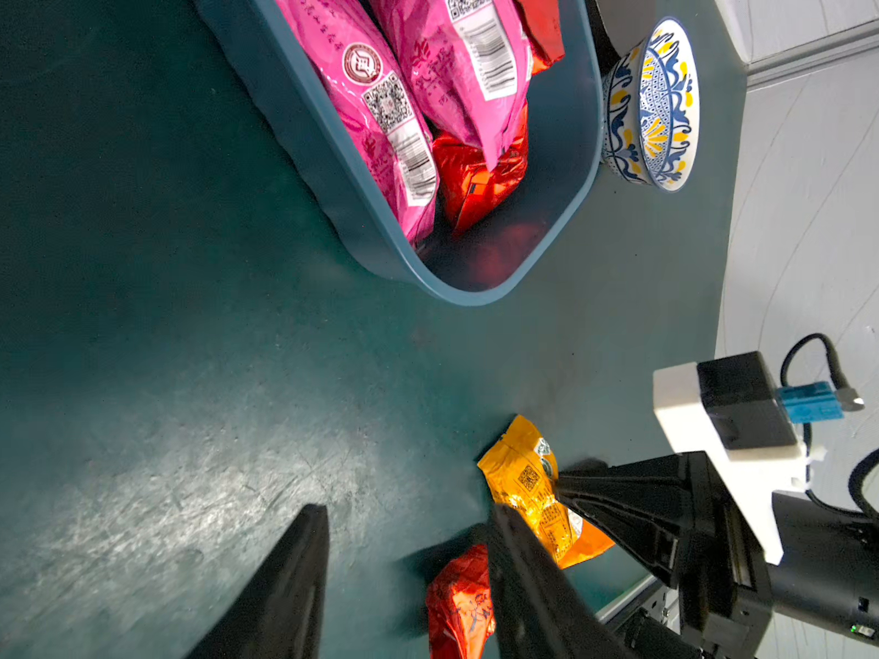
Question: Which way do we move the dark blue plastic storage box at (560, 143) to line it up with the gripper, right or left in the photo?
Answer: left

Question: Which horizontal side of the robot's hand does the small blue-patterned bowl at (658, 60) occupy in the photo?
Answer: right

Question: To reach where the dark blue plastic storage box at (560, 143) sits, must the small blue-patterned bowl at (658, 60) move closer to the camera or farther from the camera?
Answer: closer

Question: In the camera frame, which vertical direction should the end effector take to move toward the small blue-patterned bowl at (658, 60): up or down?
Answer: up

